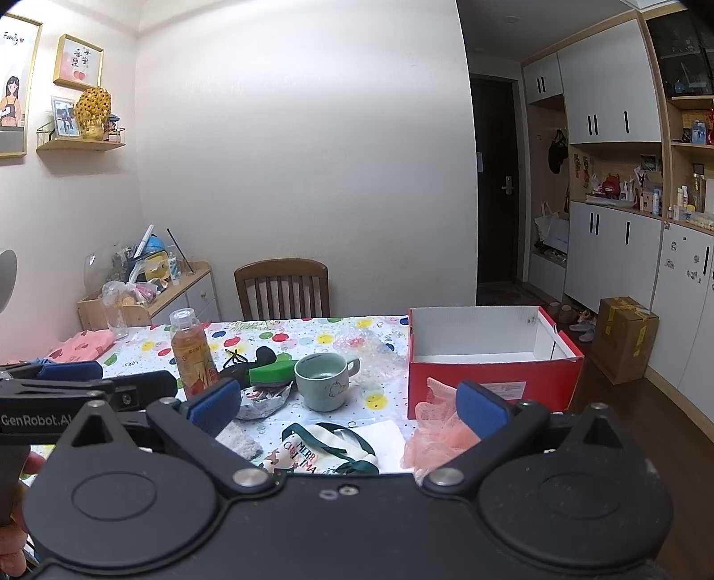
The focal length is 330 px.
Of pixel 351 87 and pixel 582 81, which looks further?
pixel 582 81

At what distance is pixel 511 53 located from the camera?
214.7cm

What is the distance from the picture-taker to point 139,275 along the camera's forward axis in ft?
3.615

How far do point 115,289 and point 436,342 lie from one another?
95.7cm

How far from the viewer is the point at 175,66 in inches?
44.94

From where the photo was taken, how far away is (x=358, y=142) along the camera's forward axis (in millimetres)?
1338

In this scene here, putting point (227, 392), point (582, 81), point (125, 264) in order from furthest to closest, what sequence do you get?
1. point (582, 81)
2. point (125, 264)
3. point (227, 392)

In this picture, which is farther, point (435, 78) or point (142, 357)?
point (435, 78)

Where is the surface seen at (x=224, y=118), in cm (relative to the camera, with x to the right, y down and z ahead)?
(-57.3, -85.2, 126.8)

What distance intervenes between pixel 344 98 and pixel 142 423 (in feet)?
4.968

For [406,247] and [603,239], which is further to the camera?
[603,239]

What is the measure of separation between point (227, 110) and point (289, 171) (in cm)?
43.3

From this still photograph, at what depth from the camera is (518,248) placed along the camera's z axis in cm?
308.1

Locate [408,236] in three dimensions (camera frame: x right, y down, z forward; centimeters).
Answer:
(27.0, -31.2, 149.1)

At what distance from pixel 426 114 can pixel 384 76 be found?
262 millimetres

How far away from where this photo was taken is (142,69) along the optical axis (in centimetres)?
112.1

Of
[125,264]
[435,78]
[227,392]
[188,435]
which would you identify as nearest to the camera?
[188,435]

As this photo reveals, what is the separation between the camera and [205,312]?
1.408 m

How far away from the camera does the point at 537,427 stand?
0.073 metres

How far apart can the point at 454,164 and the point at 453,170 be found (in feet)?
0.095

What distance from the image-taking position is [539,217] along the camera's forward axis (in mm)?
2794

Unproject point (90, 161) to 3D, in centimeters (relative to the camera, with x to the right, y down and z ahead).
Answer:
(-106.5, -58.5, 95.3)

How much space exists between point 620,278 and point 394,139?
1.755m
